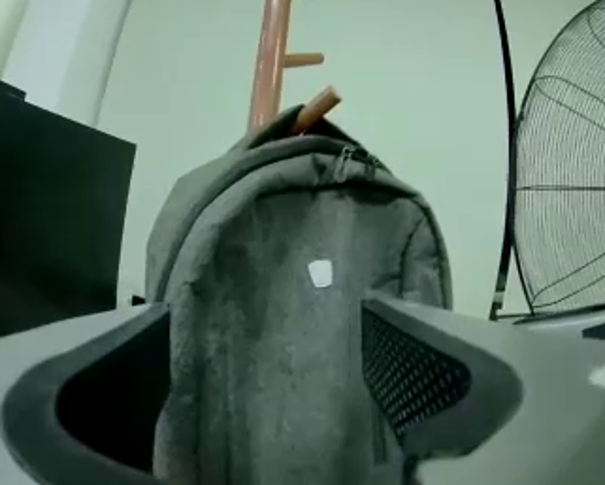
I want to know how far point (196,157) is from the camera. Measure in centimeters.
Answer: Close to 98.6 centimeters.
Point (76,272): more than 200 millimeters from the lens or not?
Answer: yes
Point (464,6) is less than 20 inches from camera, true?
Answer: no
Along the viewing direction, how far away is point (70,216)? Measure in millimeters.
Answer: Roughly 356 millimeters from the viewpoint.
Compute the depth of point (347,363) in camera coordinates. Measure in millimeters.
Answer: Depth: 240 millimeters.
